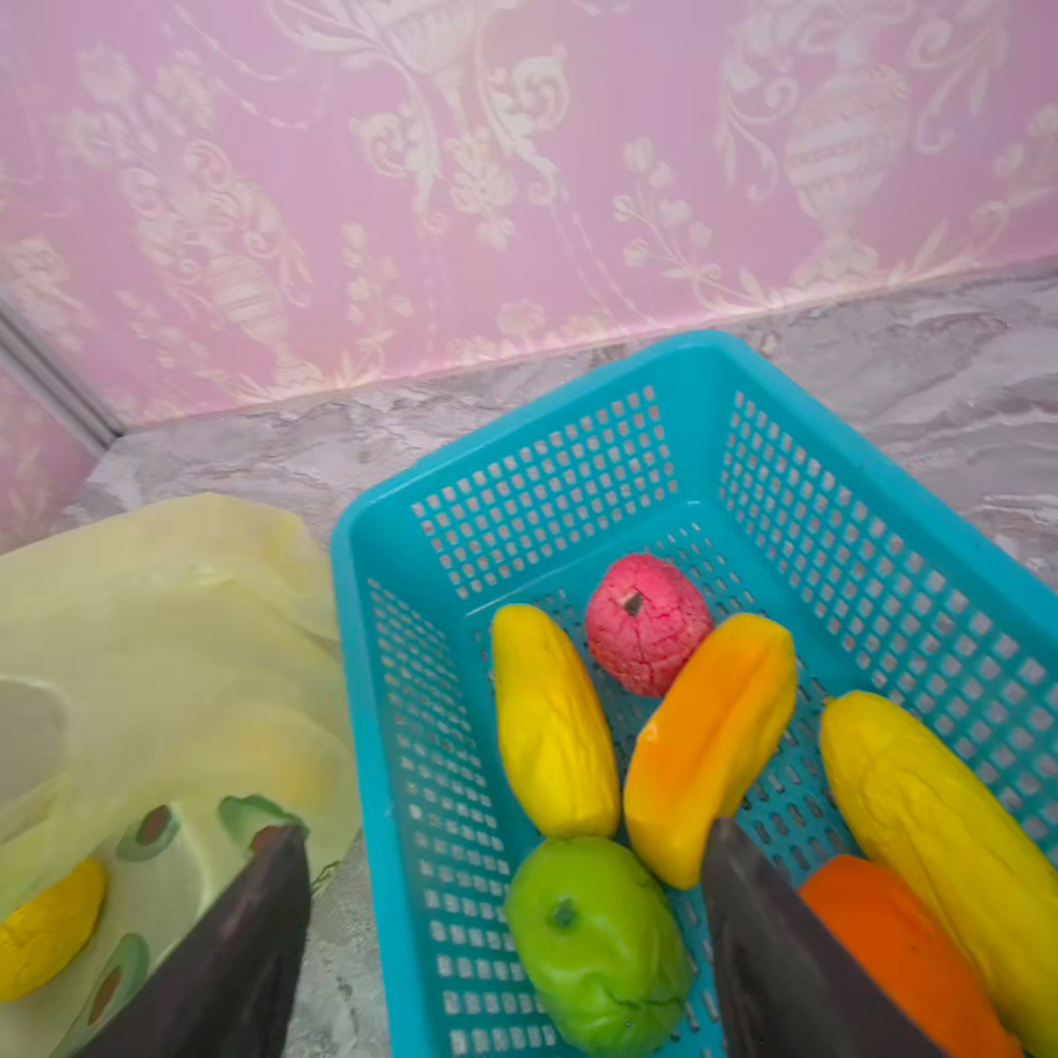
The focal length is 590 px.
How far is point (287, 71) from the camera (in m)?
0.466
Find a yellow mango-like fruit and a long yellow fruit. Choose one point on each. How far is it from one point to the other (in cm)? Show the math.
Yellow mango-like fruit: pixel (556, 736), depth ≈ 28.8 cm
Long yellow fruit: pixel (715, 729), depth ≈ 26.8 cm
Gap in the image plane ≈ 7.0 cm
Depth gap = 28.8 - 26.8 = 2.0 cm
Distance = √(gap in the image plane² + depth gap²) = √(7.0² + 2.0²) = 7.3 cm
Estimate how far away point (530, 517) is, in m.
0.391
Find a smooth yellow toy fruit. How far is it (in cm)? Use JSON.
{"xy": [27, 949], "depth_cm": 31.7}
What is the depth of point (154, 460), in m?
0.700
